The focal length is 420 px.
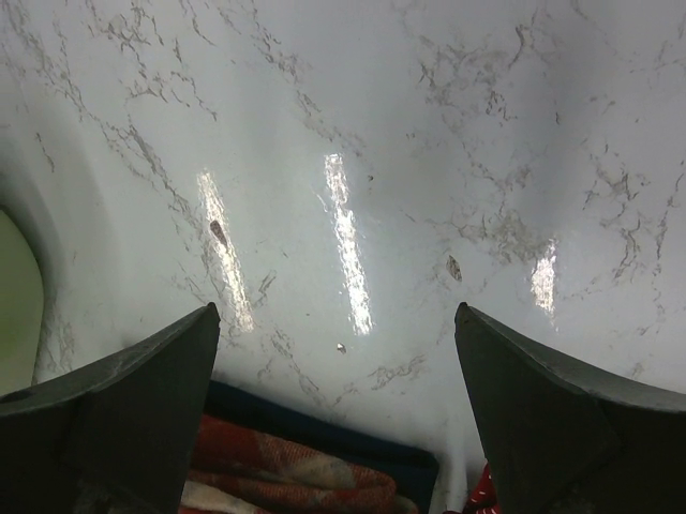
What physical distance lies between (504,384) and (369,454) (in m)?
0.17

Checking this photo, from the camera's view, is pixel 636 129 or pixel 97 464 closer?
pixel 97 464

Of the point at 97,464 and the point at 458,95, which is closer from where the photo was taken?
the point at 97,464

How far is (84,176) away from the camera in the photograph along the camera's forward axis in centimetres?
25.2

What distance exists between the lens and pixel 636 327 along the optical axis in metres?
0.18

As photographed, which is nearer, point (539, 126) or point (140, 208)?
point (539, 126)

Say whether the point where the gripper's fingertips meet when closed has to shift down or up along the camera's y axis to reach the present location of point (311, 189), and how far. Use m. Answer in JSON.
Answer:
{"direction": "up", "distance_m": 0.054}

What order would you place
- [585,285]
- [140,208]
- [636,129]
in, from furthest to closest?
1. [140,208]
2. [585,285]
3. [636,129]

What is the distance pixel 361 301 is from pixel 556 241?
9.6 centimetres

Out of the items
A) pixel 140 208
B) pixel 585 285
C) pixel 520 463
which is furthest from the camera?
pixel 140 208

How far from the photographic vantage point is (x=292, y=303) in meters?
0.23

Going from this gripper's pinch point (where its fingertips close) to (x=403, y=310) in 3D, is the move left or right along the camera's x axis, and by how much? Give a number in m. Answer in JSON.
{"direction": "right", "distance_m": 0.034}

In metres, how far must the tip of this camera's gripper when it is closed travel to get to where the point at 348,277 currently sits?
0.07

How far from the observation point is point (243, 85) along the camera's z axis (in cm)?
19.5

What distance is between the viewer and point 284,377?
10.24 inches

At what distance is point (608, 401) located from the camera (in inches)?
2.59

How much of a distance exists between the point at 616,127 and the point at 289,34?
13.6 cm

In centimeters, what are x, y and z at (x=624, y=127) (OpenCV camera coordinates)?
(10.4, -4.8, 15.3)

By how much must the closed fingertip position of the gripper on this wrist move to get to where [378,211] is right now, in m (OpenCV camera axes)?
(0.020, -0.043, 0.048)

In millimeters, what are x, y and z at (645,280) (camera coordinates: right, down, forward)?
(125, 9, 170)

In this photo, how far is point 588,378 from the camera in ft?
0.27

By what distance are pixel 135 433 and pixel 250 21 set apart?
0.17 m

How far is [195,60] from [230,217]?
0.08 meters

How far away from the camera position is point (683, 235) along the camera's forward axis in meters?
0.16

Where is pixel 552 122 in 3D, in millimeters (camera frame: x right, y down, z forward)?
(81, -52, 160)

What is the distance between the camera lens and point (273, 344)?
252 millimetres

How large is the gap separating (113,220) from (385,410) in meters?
0.20
